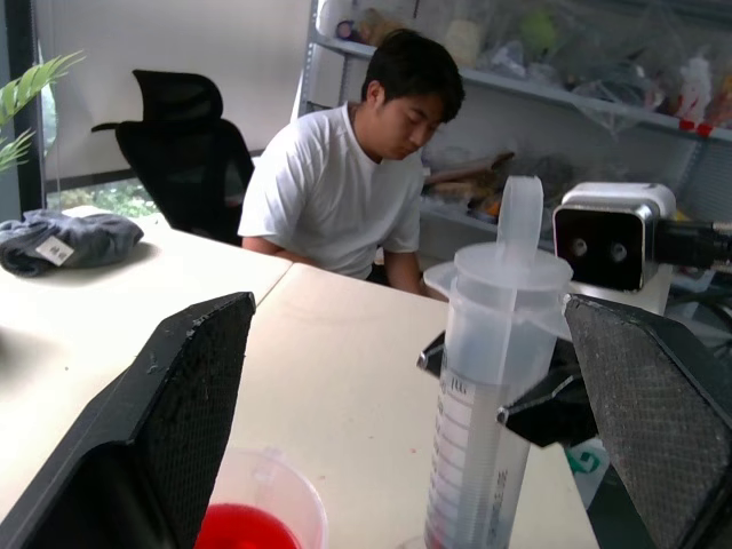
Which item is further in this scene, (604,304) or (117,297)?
(117,297)

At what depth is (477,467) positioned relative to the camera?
0.200 m

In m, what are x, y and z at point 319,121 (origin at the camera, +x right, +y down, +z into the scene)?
(-0.100, -0.351, 1.015)

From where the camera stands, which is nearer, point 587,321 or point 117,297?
point 587,321

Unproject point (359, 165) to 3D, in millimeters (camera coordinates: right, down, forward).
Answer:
(-10, -262, 1055)

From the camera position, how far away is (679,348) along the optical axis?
0.069m

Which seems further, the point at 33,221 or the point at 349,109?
the point at 349,109

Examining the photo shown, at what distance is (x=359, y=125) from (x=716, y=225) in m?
0.913

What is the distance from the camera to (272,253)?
0.991 meters

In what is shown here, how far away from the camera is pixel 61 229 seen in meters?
0.550

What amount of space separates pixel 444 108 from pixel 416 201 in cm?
34.3

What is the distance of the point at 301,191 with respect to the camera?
38.85 inches

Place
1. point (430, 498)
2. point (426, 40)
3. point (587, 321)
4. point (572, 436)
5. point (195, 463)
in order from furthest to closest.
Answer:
point (426, 40) → point (430, 498) → point (572, 436) → point (587, 321) → point (195, 463)

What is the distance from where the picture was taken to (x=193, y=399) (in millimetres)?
71

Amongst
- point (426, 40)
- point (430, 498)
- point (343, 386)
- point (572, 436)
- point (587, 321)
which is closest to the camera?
point (587, 321)

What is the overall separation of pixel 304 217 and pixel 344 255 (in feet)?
0.513

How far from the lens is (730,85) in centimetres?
138.4

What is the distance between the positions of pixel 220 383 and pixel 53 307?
521 mm

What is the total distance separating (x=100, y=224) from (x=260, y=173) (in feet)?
1.398

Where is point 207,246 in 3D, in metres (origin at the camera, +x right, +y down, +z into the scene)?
(-0.256, -0.051, 0.743)

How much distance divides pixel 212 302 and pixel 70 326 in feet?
1.567

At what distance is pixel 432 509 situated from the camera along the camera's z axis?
0.739 ft

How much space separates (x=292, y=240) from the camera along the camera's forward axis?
41.23 inches
